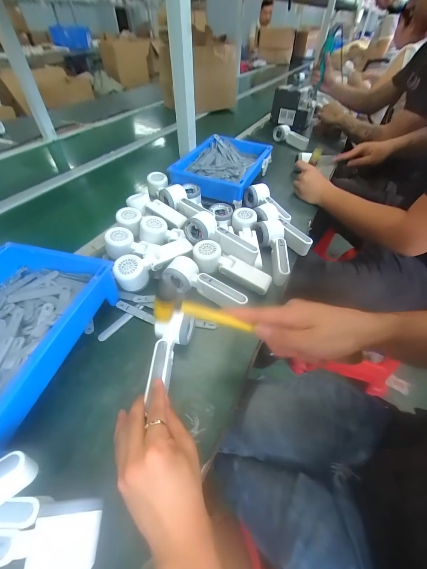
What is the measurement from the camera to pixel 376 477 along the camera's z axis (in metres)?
0.367

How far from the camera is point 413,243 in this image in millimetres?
507

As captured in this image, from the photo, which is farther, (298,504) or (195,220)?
(195,220)

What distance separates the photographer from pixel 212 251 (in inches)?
18.60

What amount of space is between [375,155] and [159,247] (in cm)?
70.4

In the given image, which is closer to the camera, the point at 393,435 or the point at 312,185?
the point at 393,435

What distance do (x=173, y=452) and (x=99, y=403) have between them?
15.6 cm

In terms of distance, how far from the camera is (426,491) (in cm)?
33.6

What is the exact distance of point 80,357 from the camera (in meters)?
0.377

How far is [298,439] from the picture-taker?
0.403 m

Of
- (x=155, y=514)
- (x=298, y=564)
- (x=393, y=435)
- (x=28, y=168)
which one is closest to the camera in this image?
(x=155, y=514)

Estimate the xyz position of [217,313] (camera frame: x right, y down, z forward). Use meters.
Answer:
(0.005, 0.034, 0.283)

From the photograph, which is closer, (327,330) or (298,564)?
(327,330)

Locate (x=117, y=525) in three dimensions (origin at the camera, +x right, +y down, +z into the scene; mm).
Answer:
(-103, 256, 256)

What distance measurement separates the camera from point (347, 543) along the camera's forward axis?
314mm

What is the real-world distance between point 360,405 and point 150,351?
37.6cm

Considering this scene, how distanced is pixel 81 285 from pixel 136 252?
12.2cm

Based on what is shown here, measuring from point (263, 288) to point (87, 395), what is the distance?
33.4cm

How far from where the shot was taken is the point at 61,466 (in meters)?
0.288

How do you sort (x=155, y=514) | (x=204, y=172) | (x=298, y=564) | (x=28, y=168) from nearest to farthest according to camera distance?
(x=155, y=514) < (x=298, y=564) < (x=204, y=172) < (x=28, y=168)

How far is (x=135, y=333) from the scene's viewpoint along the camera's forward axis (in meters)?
0.410

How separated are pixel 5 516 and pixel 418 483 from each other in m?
0.512

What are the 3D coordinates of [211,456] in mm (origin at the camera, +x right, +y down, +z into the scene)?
(-2, 217, 304)
